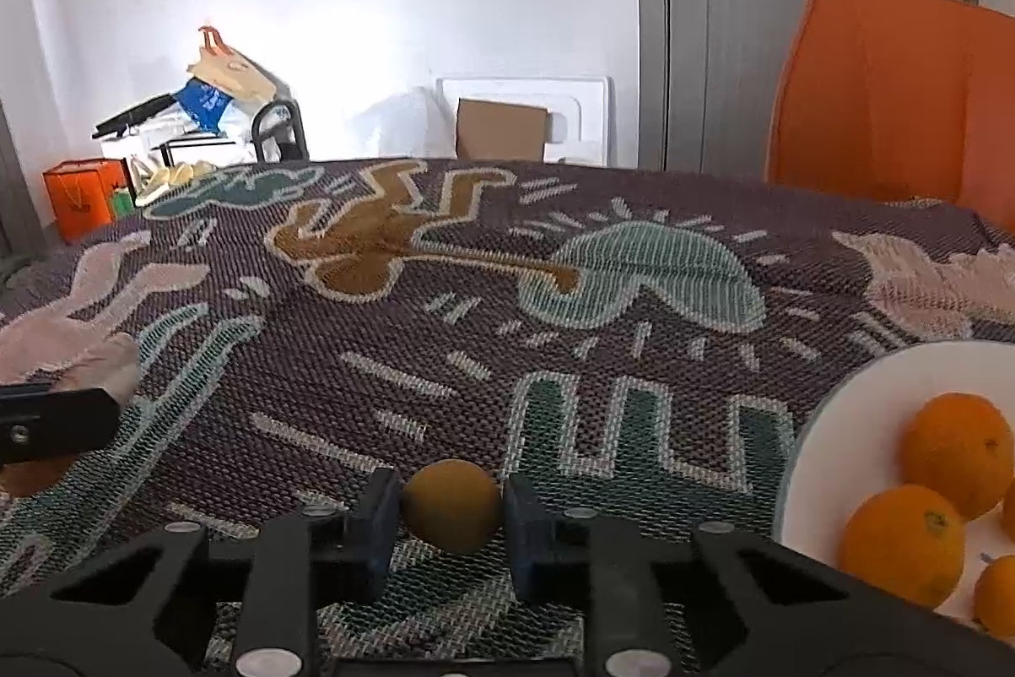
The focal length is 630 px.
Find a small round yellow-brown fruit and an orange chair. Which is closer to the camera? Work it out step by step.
Small round yellow-brown fruit: at (451, 504), depth: about 12.8 cm
Orange chair: at (945, 114), depth: about 49.0 cm
Depths: 12.8 < 49.0
Closer to the camera: small round yellow-brown fruit
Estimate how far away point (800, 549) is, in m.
0.13
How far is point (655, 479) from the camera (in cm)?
19.3
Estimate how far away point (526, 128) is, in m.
1.57
